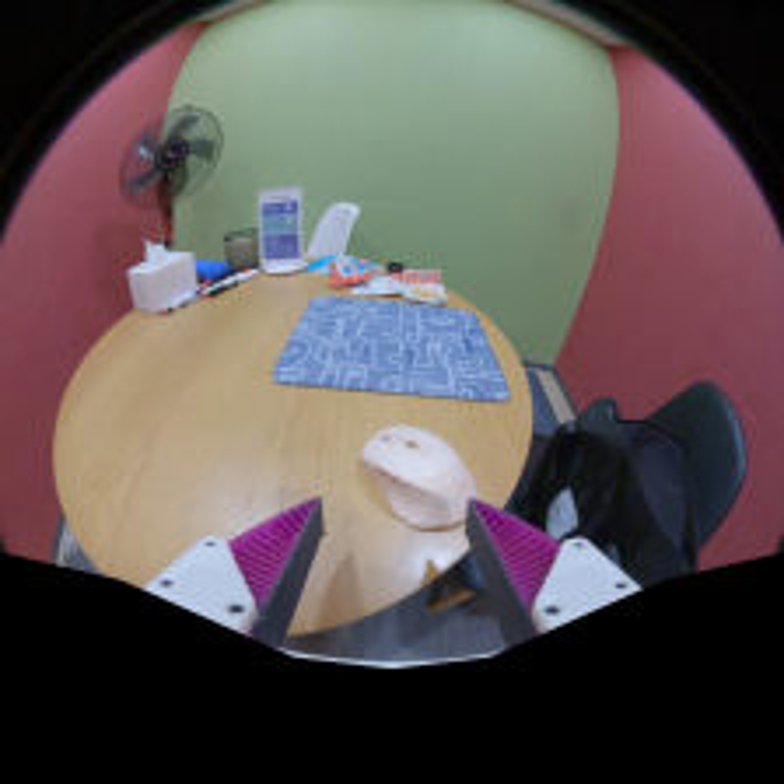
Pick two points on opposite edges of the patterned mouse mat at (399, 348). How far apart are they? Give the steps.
Actual size ≈ 30.0 cm
Edge pixels: (291, 339), (493, 356)
Size in pixels = sqrt((493 - 291)^2 + (356 - 339)^2) = 203 px
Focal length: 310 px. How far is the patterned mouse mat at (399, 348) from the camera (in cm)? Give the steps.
Depth = focal length * actual size / size in pixels = 310 * 30.0 / 203 = 45.8 cm
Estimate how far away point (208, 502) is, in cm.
22.3
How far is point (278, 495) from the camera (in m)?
0.244
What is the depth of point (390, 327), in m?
0.474
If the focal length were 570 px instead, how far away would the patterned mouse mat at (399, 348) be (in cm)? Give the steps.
Depth = focal length * actual size / size in pixels = 570 * 30.0 / 203 = 84.2 cm
